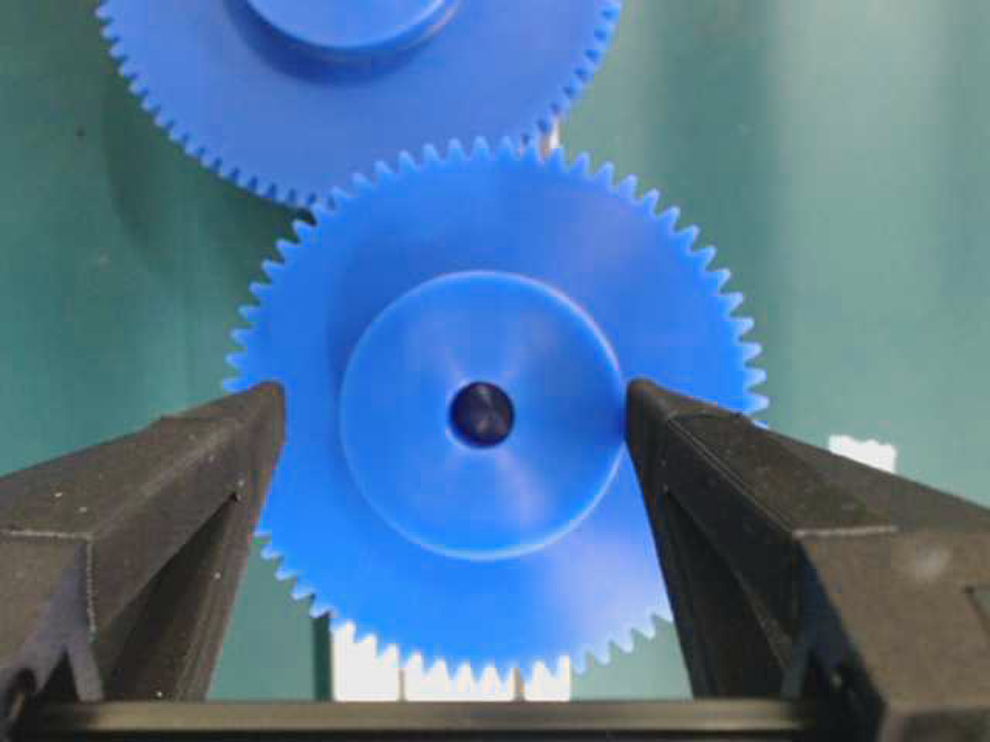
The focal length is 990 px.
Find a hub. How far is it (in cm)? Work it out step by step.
Pixel: (483, 408)
Edge pixels: (449, 415), (514, 415)
Size in pixels = 514 - 449 = 65 px
Real size: about 1.1 cm
Distance from the camera = focal length * real size / size in pixels = 990 * 1.1 / 65 = 16.8 cm
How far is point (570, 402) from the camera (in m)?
0.166
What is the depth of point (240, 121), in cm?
20.0
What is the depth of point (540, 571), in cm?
17.4
